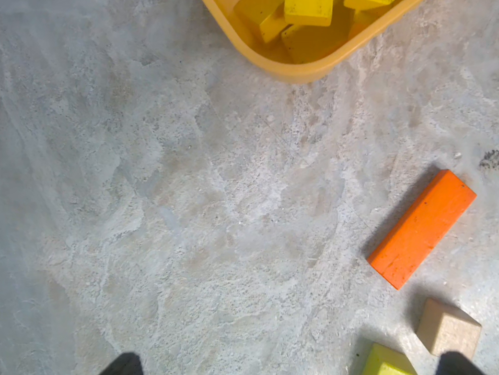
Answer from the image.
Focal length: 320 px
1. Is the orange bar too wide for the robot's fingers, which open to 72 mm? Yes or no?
no
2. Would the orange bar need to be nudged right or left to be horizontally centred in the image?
left
